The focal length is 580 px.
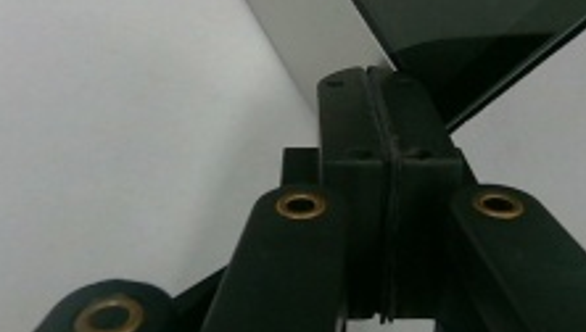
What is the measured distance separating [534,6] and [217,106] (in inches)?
2.66

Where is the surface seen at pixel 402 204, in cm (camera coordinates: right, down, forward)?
(1.5, 0.5, 7.9)

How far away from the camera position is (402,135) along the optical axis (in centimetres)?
8.2

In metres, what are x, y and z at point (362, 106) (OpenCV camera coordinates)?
(0.012, -0.010, 0.093)

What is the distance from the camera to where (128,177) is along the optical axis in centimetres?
11.5

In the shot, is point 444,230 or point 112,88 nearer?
point 444,230

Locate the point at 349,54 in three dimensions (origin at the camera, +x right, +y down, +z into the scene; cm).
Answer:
(1.1, -2.1, 10.6)

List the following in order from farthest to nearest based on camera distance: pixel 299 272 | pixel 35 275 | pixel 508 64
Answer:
1. pixel 35 275
2. pixel 508 64
3. pixel 299 272

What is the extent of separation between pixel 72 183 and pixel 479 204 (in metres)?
0.078

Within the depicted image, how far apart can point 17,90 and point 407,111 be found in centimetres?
7.9

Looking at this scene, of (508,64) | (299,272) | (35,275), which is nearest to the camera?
(299,272)

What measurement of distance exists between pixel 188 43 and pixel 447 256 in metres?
0.076

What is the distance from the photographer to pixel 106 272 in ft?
0.357

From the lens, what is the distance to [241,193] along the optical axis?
0.385 feet

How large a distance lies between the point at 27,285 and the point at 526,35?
9.5 centimetres

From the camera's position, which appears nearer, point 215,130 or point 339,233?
point 339,233

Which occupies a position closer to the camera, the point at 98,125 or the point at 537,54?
the point at 537,54

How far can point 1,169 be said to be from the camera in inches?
4.42

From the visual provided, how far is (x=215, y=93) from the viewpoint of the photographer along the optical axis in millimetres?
123

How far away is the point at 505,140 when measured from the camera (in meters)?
0.130

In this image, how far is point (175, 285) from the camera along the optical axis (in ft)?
0.361

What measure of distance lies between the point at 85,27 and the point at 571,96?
114mm

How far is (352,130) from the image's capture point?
0.283 ft
